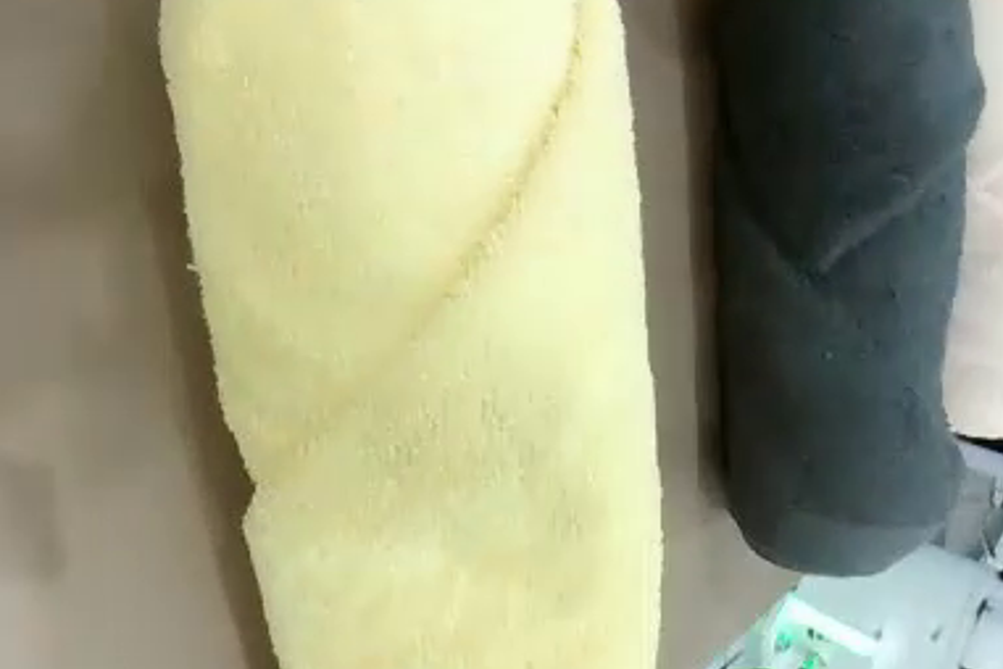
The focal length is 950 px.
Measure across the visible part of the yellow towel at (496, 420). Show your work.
Physical span ~ 7.4 cm
Edges: (243, 459), (654, 396)
Span in the image = sqrt((654 - 243)**2 + (459 - 396)**2) = 416 px
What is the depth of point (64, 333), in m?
0.16
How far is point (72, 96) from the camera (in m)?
0.15
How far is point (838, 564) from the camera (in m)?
0.30
